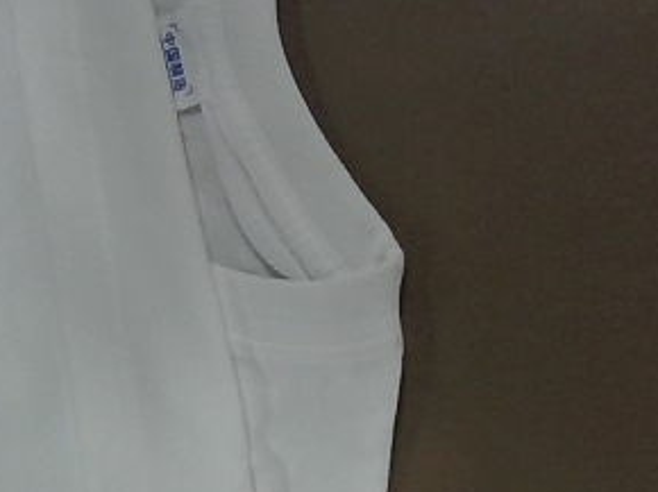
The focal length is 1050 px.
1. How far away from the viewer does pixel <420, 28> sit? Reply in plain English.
Measured from the camera, pixel <420, 28> is 317 mm away.
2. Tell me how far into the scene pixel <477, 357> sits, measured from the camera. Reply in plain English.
Measured from the camera, pixel <477, 357> is 307 mm away.
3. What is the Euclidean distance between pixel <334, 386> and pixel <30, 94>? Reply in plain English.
The vector from pixel <334, 386> to pixel <30, 94> has a length of 139 mm.
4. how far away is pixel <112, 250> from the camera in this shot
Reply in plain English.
Relative to the camera, pixel <112, 250> sits at a depth of 336 mm.
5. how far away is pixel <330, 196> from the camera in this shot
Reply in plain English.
Pixel <330, 196> is at a depth of 320 mm.
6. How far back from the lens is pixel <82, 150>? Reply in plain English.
The camera sees pixel <82, 150> at a depth of 341 mm.
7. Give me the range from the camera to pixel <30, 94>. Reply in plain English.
As far as I can tell, pixel <30, 94> is 347 mm from the camera.
